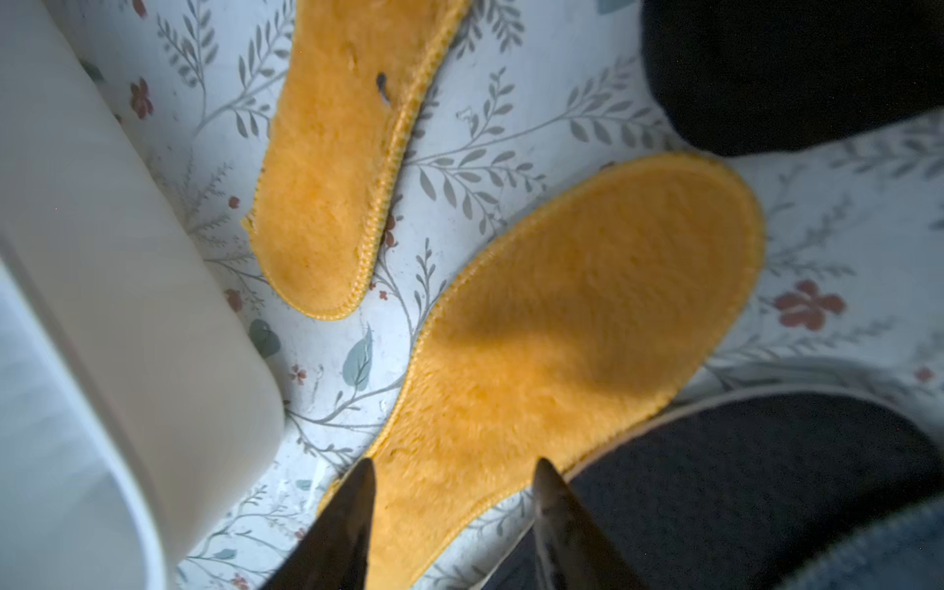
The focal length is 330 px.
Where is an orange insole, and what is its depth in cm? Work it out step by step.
Pixel: (561, 307)
Edges: (469, 263), (599, 446)
Apparent span = sqrt((599 - 469)^2 + (446 - 263)^2) = 224 px
Actual span ≈ 7.7 cm
Distance = focal length * actual span / apparent span = 330 * 7.7 / 224 = 11.3 cm
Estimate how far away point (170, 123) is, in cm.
15.6
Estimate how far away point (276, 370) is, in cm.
17.0
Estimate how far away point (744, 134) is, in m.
0.08
